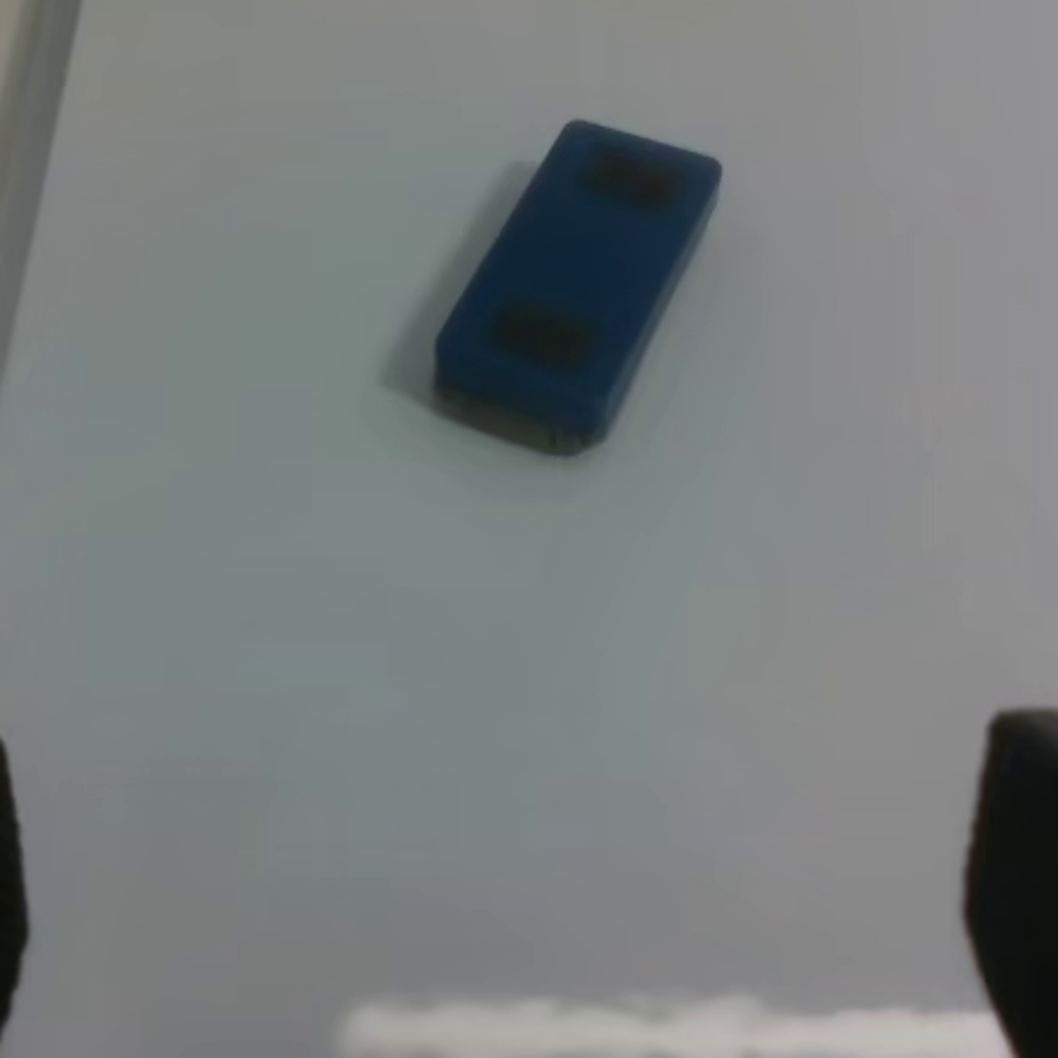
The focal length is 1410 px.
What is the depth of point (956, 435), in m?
0.41
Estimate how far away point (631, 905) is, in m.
0.34
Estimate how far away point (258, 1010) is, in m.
0.32
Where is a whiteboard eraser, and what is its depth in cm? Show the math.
Position in the image: (580, 286)
Edge pixels: (494, 243), (656, 320)
Span in pixels = √((656 − 494)² + (320 − 243)²) = 179 px
Physical span ≈ 5.1 cm
Depth = focal length × physical span / span in pixels = 1410 × 5.1 / 179 = 40.2 cm
